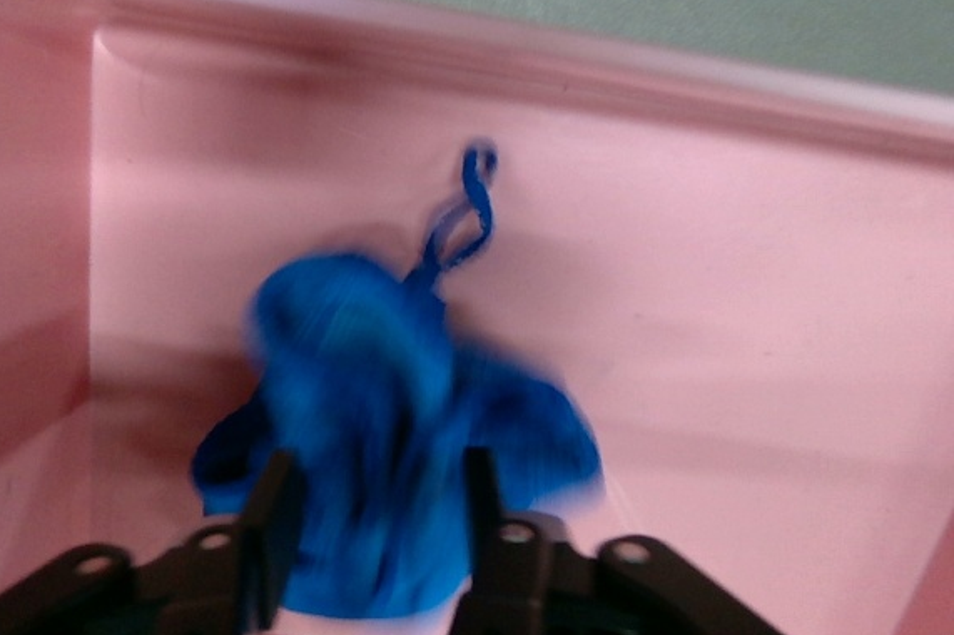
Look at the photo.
In the gripper's forward direction, the gap from the tips to the box near (x=124, y=134) measures 4.0 centimeters.
The horizontal and vertical correction to target the box near (x=124, y=134) is 7.8 centimeters left and 8.9 centimeters up.
